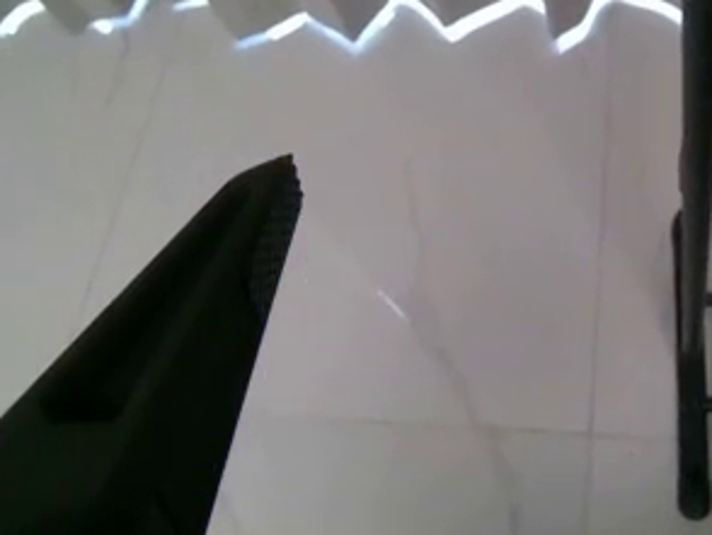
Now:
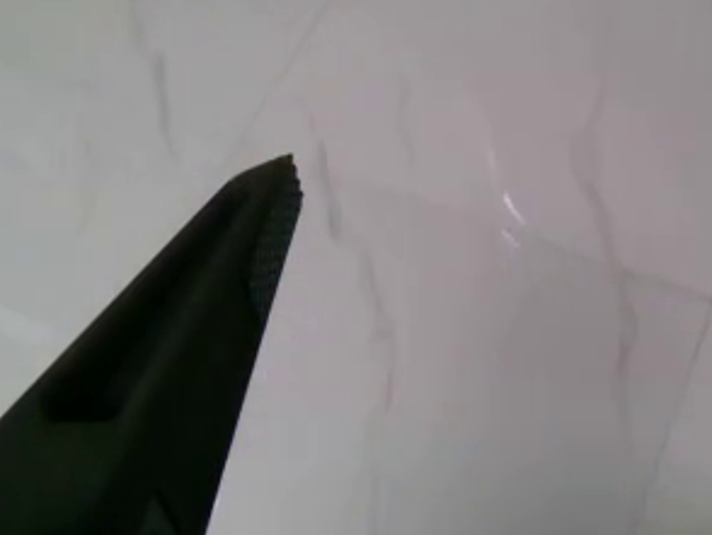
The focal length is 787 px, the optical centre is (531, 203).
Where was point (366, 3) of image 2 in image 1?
[152, 209]
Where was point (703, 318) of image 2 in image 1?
[582, 456]
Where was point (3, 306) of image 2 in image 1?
out of view
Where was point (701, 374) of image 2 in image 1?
[595, 517]
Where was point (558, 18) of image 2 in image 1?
[356, 172]
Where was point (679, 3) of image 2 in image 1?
[474, 125]
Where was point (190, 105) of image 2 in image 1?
out of view
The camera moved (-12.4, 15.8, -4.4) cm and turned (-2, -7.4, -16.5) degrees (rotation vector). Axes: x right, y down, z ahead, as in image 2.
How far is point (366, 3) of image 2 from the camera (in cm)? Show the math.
In image 1: (152, 209)
Lens distortion: small
Corrected for the turn = (152, 209) rotated by (2, 7.4, 16.5) degrees = (285, 94)
Parallax in y = 94 - 3 = 91 px
Pixels from centre = 94 - 203 = -109 px
Depth = (focal length × move down - pixels from centre × move ahead) / parallax = (787 × 15.8 - (-109) × (-4.4)) / 91 = (12434.6 - 479.6) / 91 = 11955 / 91 = 131.4 cm
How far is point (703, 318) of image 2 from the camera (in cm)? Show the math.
In image 1: (582, 456)
Lens distortion: small
Corrected for the turn = (582, 456) rotated by (2, 7.4, 16.5) degrees = (612, 447)
Parallax in y = 447 - 318 = 129 px
Pixels from centre = 447 - 203 = 244 px
Depth = (focal length × move down - pixels from centre × move ahead) / parallax = (787 × 15.8 - 244 × (-4.4)) / 129 = (12434.6 - (-1073.6)) / 129 = 13508.2 / 129 = 104.7 cm
